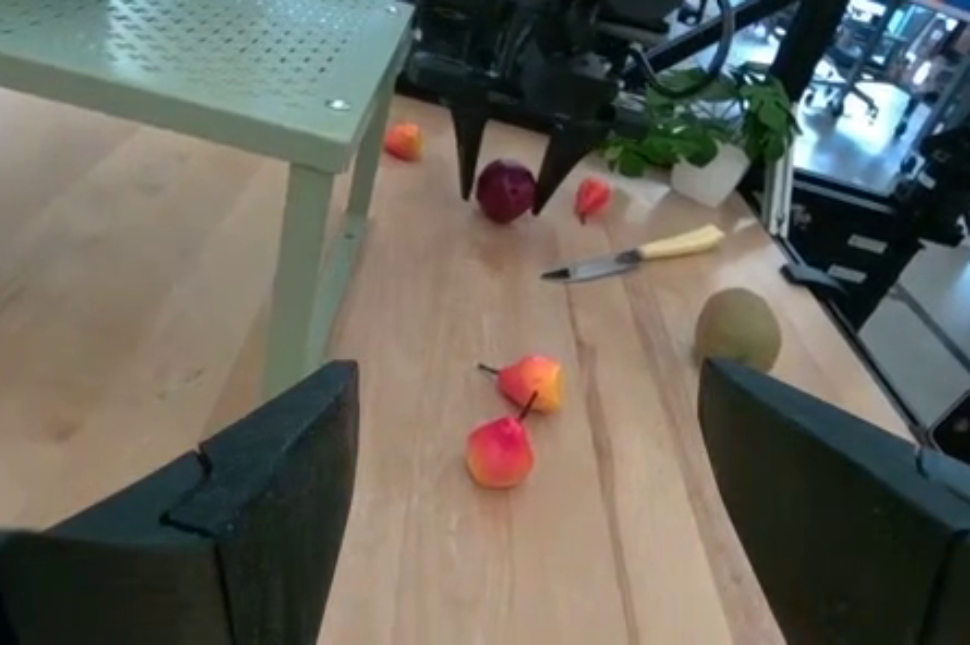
<question>For alignment with the stand at 86,22, what lateral step should the arm take (cm)?</question>
<answer>left by 14.5 centimetres</answer>
<question>Along the viewing direction, how far away is the stand at 86,22 (cm)?</question>
<answer>25.2 centimetres</answer>
<question>How much should the hand move up or down, in its own frame, to line up with the stand at 86,22 (cm)?</question>
<answer>up by 5.0 centimetres</answer>
